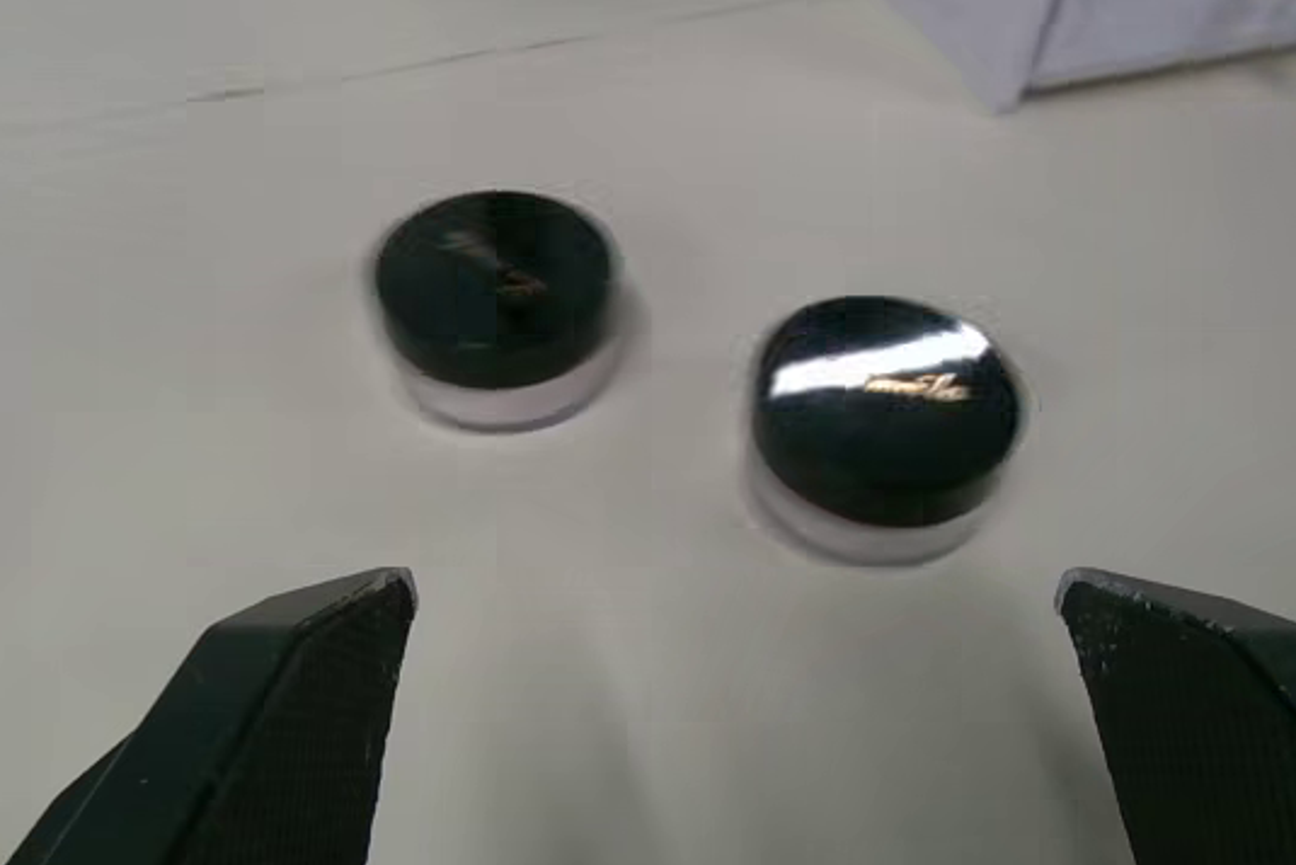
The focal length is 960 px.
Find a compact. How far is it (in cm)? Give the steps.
Pixel: (885, 420)
Opposite edges: (753, 426), (1017, 436)
Size in pixels = √((1017 - 753)² + (436 - 426)²) = 264 px
Actual size ≈ 5.0 cm
Depth = focal length · actual size / size in pixels = 960 · 5.0 / 264 = 18.2 cm
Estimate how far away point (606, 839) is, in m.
0.154
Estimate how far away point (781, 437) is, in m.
0.183
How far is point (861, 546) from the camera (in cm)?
18.8
